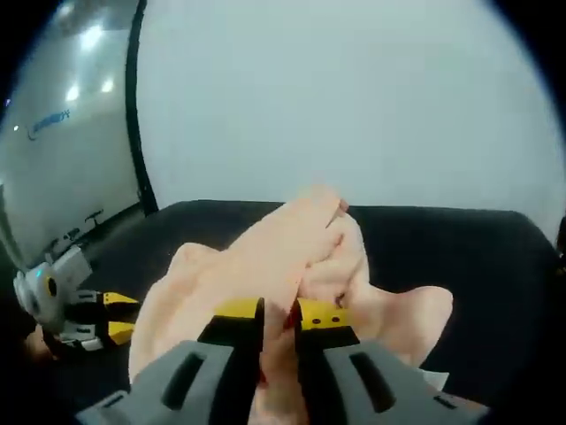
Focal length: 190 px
### Please report the distance between the lens and the spot at column 172, row 256. Use cm. Round it.
29 centimeters

### Which has the larger distance to the camera, the spot at column 262, row 200 or the spot at column 289, row 163?
the spot at column 262, row 200

### I want to know how far the spot at column 364, row 112 is from the camera. Use cm. Round it.
31 centimeters

### What's the depth of the spot at column 158, row 135 in this frame? Use cm. Round it.
55 centimeters

### Checking: how far is the spot at column 170, row 92 from my camera right now? Use cm. Round it.
45 centimeters

### Is the spot at column 344, row 195 more than 30 centimeters from where the picture was taken?
yes

### Quick check: how far is the spot at column 172, row 256 from the spot at column 158, row 135? Use cm. Round it.
53 centimeters

